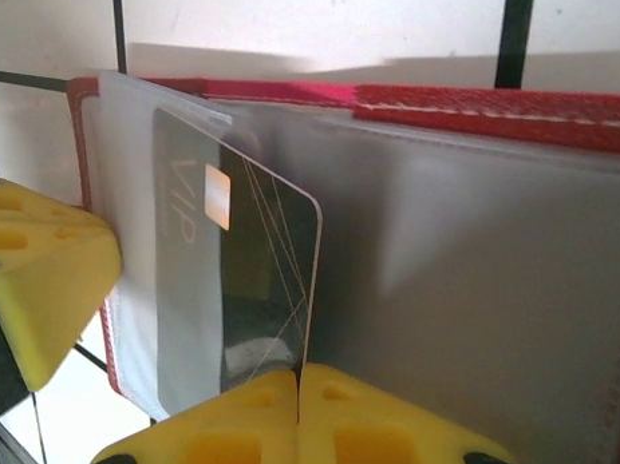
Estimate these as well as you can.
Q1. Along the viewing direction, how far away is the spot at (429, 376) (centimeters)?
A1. 9.5

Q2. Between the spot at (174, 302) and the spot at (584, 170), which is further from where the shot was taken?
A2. spot at (174, 302)

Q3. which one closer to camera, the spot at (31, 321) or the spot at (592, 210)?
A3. spot at (592, 210)

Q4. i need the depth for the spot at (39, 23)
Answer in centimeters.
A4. 15.5

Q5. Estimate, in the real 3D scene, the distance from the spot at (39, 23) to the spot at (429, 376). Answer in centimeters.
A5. 15.0

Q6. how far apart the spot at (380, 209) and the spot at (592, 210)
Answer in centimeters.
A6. 3.2

